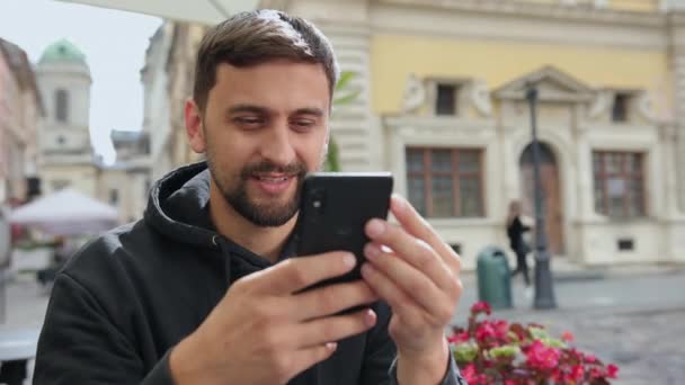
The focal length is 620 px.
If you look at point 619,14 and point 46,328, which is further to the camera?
point 619,14

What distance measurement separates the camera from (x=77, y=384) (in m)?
1.10

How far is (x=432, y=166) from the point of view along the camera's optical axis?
15586mm

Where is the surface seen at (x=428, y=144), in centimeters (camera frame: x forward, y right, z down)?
(1535, 213, -118)

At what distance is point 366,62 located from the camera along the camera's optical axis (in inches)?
578

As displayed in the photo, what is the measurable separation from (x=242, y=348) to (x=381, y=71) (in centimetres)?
1450

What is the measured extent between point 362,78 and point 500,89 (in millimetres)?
3739

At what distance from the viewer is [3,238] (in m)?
10.0

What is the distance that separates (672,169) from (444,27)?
7.48m

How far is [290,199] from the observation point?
1.36m

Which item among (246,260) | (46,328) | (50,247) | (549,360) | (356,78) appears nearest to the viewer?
(46,328)

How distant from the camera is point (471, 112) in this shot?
15766 millimetres

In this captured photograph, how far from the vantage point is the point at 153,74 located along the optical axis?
6862cm

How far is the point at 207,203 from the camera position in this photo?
1.57 metres

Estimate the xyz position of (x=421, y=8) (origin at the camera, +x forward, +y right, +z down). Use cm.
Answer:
(1551, 198, -459)

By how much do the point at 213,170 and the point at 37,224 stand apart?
16149 millimetres

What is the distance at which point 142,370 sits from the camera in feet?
4.09

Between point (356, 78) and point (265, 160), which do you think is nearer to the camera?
point (265, 160)

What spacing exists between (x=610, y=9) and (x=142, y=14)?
53.1 ft

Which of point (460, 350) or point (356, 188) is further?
point (460, 350)

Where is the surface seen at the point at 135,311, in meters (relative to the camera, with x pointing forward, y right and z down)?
(1.29, -0.43, 0.25)

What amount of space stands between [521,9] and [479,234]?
591 centimetres

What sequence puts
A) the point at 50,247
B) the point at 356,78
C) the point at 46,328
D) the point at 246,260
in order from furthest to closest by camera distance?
the point at 50,247 → the point at 356,78 → the point at 246,260 → the point at 46,328
